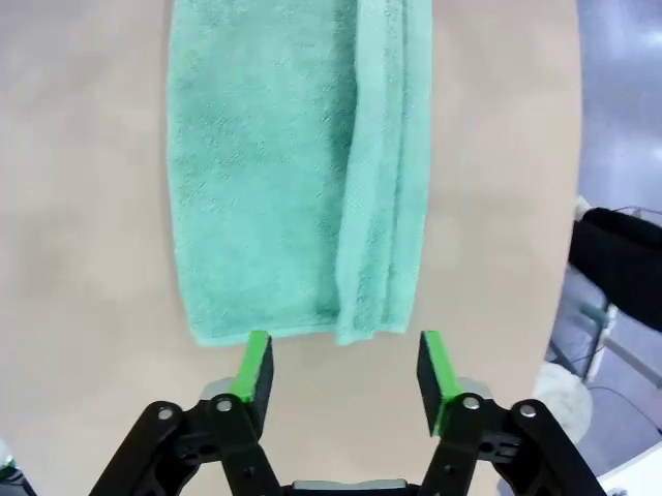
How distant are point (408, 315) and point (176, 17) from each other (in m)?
0.266

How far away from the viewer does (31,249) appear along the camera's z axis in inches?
8.91

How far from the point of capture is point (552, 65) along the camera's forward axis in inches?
9.30

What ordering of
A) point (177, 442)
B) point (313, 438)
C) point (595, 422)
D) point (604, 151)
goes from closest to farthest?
point (177, 442), point (313, 438), point (604, 151), point (595, 422)

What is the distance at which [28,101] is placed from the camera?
0.637 feet

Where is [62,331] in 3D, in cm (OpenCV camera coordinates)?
(-22.3, 6.2, 24.9)

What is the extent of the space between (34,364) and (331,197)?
30.3 centimetres

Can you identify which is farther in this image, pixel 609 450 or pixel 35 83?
pixel 609 450

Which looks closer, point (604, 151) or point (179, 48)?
point (179, 48)

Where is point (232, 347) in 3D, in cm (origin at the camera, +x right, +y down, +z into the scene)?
(-7.6, 6.9, 27.0)

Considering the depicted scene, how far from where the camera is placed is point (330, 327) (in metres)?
0.270

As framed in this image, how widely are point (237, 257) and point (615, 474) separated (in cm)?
72.2

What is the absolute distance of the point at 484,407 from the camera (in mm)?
97

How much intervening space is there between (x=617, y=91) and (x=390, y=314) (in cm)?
162.8

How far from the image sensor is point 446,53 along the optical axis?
0.742 feet

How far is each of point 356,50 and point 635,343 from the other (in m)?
2.227

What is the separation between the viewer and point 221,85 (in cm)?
21.4

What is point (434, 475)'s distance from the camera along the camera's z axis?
0.074 metres

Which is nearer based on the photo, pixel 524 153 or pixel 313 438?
pixel 524 153

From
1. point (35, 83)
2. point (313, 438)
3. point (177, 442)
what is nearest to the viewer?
point (177, 442)

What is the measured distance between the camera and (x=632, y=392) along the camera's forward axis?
1.686 m

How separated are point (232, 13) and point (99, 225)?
17.0 centimetres

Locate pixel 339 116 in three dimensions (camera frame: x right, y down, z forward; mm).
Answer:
(4, -89, 227)
